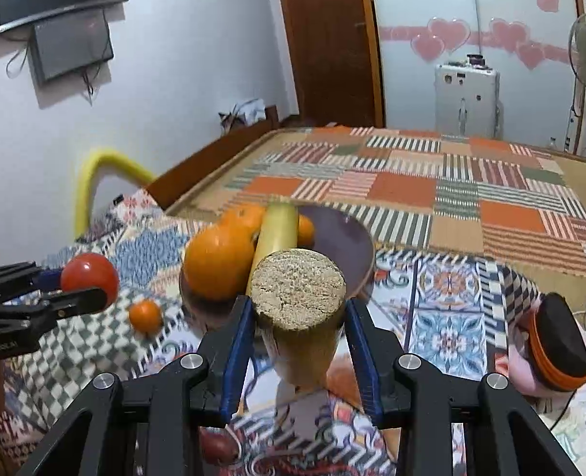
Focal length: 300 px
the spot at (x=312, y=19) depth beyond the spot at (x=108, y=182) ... 0.92 m
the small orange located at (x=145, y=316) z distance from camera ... 0.25 m
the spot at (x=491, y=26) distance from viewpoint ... 1.21 m
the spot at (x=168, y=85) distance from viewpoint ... 1.49 m
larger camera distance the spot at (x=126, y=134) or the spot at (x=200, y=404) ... The spot at (x=126, y=134)
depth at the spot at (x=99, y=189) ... 1.23 m
